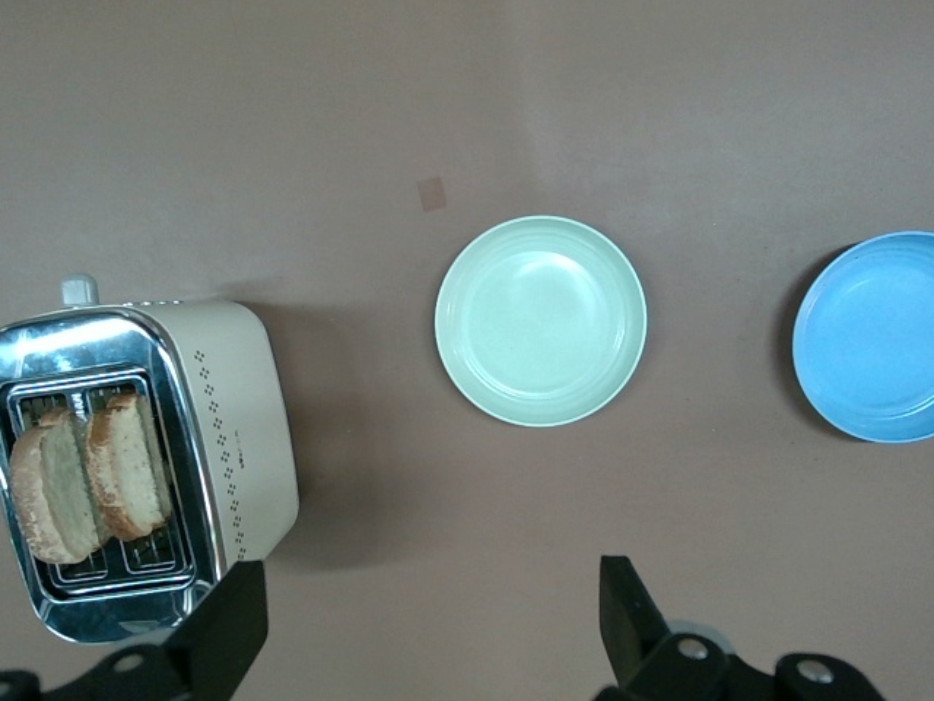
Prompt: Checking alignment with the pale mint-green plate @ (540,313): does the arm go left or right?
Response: right

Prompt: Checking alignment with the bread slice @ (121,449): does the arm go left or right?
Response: left

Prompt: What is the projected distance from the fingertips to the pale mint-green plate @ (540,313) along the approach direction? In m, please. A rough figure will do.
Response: 0.39 metres

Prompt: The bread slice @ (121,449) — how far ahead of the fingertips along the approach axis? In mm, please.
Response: 203 millimetres

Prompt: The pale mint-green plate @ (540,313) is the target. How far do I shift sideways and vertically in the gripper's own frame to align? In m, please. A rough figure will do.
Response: right by 0.08 metres, up by 0.07 metres

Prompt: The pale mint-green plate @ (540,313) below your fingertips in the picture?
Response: no

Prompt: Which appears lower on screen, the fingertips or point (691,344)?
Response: the fingertips

